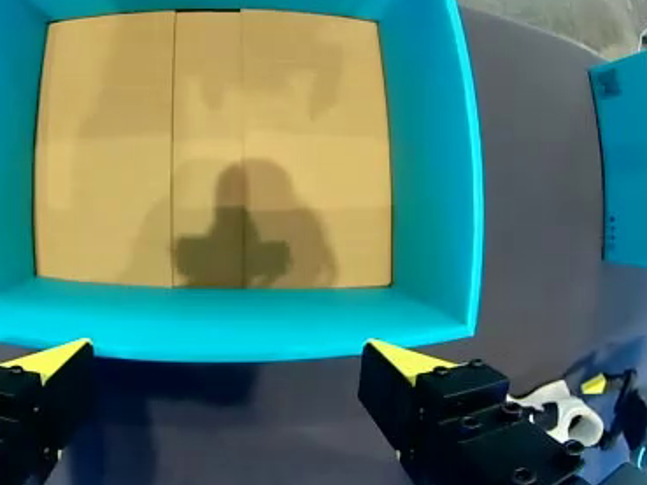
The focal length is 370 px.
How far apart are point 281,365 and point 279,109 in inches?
9.82

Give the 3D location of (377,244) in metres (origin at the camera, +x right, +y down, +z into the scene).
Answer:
(0.054, 0.002, 0.366)

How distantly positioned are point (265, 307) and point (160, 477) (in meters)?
0.265

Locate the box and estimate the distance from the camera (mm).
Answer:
(213, 126), 315 mm

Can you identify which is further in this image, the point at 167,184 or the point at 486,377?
the point at 167,184

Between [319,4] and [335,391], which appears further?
[335,391]

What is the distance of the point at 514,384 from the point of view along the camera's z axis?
0.450m

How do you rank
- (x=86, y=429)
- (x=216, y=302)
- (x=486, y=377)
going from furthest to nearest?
1. (x=86, y=429)
2. (x=216, y=302)
3. (x=486, y=377)

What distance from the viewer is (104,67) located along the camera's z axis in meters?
0.281

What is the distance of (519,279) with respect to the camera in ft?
1.407

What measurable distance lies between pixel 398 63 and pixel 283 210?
17.9cm

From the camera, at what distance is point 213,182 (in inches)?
12.62

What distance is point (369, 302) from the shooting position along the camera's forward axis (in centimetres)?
31.3

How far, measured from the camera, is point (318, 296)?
0.328 m

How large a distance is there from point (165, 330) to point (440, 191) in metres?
0.224

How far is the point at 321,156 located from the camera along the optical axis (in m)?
0.344

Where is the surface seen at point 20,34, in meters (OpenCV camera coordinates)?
(-0.264, -0.189, 0.210)

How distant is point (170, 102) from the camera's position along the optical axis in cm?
30.3
